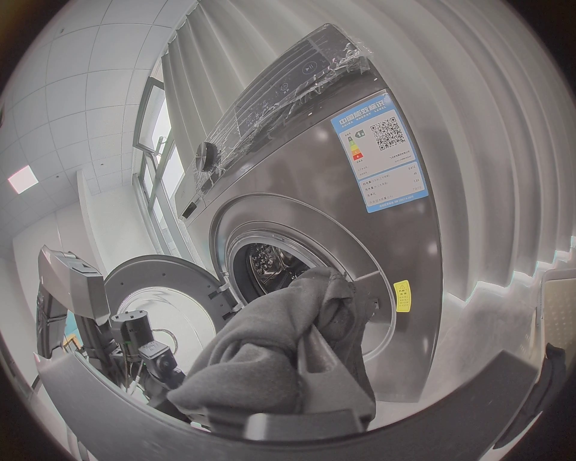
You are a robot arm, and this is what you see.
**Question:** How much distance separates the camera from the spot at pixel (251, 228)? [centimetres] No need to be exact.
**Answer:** 29 cm from the camera.

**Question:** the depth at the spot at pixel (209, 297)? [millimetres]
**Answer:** Close to 390 mm.

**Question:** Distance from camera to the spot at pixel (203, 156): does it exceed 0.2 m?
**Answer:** Yes.

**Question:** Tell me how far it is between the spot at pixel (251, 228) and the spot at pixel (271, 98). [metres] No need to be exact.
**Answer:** About 0.21 m apart.

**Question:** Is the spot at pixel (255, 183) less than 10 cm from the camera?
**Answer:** No.

